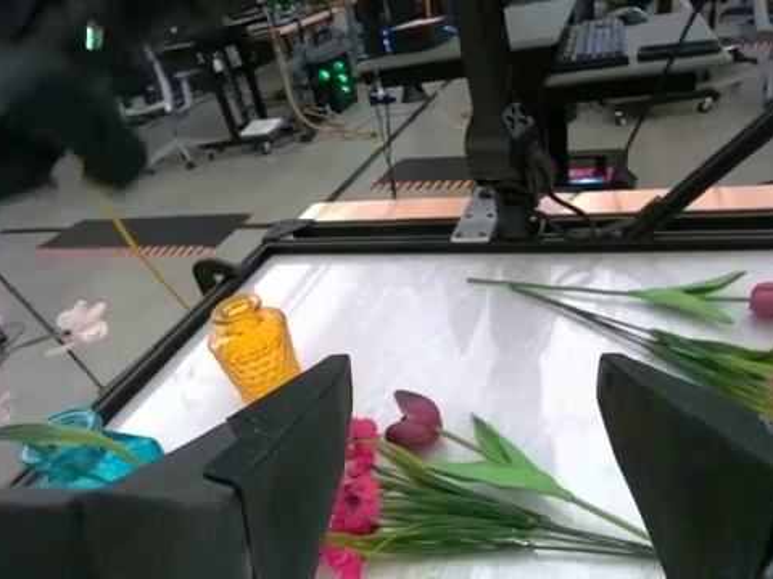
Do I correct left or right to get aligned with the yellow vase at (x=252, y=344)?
Left.

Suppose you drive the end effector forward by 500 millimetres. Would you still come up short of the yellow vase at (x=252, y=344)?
No.

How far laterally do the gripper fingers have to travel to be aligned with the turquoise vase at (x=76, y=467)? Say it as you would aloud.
Left: two hundred thirty-five millimetres.

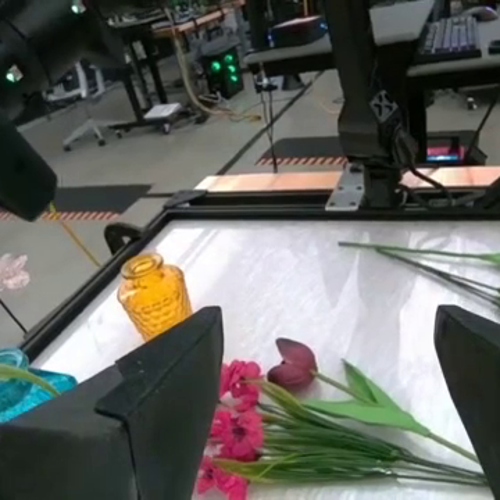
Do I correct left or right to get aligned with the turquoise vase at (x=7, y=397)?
Left.

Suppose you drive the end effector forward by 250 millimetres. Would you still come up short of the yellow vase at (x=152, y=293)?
Yes.

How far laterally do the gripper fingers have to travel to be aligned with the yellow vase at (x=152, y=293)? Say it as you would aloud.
Left: one hundred fifty-seven millimetres.

